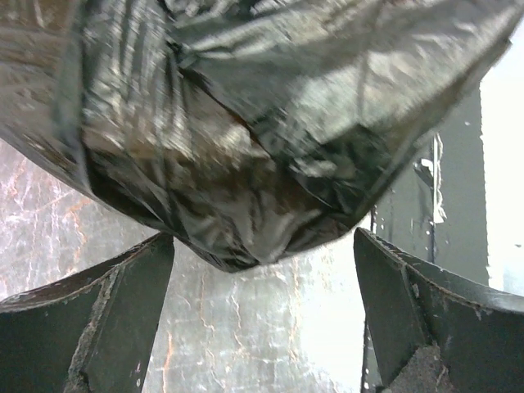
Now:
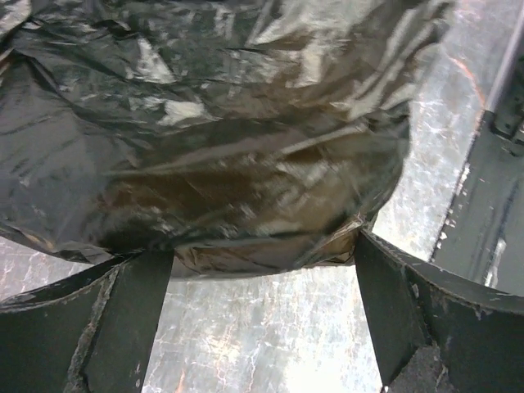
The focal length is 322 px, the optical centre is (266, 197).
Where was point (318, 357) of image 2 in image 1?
[296, 274]
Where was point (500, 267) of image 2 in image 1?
[442, 132]
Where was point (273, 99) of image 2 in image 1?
out of view
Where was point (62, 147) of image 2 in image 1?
out of view
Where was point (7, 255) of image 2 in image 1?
out of view
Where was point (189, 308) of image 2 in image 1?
hidden
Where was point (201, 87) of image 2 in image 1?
out of view
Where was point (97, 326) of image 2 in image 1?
on the gripper
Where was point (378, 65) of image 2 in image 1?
out of view
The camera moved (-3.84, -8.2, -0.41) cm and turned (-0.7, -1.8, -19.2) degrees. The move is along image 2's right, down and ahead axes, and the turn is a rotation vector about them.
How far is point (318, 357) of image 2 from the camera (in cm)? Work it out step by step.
Match in image 1: (296, 274)
Lens distortion: small
Corrected for the turn = (296, 274) rotated by (0.7, 1.8, 19.2) degrees = (280, 277)
Shift in y = 277 − 357 = -80 px
Pixels from centre = 277 − 197 = 80 px
Depth = (focal length × move down − pixels from centre × move ahead) / shift = (322 × (-8.2) − 80 × (-0.41)) / (-80) = (-2640.4 − (-32.8)) / (-80) = -2607.6 / (-80) = 32.6 cm
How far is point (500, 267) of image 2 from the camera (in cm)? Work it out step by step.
Match in image 1: (442, 132)
Lens distortion: small
Corrected for the turn = (442, 132) rotated by (0.7, 1.8, 19.2) degrees = (468, 191)
Shift in y = 191 − 267 = -76 px
Pixels from centre = 191 − 197 = -6 px
Depth = (focal length × move down − pixels from centre × move ahead) / shift = (322 × (-8.2) − (-6) × (-0.41)) / (-76) = (-2640.4 − 2.46) / (-76) = -2642.86 / (-76) = 34.8 cm
